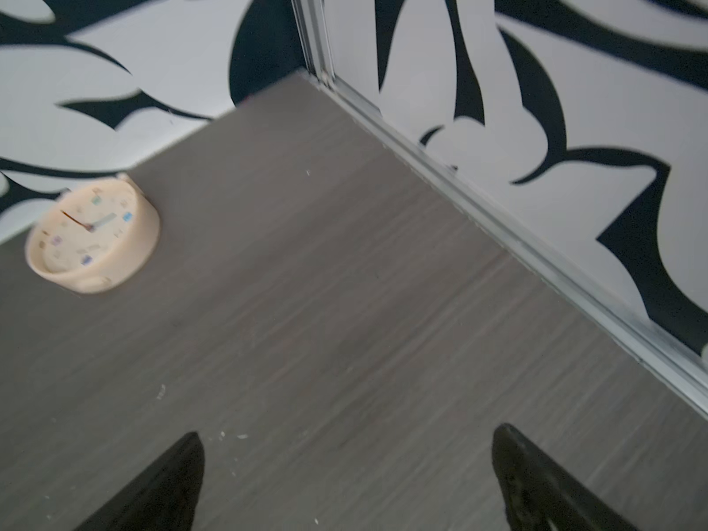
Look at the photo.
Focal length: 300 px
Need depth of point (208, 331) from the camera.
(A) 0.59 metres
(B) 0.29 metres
B

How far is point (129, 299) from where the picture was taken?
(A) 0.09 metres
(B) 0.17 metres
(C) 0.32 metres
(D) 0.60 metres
C

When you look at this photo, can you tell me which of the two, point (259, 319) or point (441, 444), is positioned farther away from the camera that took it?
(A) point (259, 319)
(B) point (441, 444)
A

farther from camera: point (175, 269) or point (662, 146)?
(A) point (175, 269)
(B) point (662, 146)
A

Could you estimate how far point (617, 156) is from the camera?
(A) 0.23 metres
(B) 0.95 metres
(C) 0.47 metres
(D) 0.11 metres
A

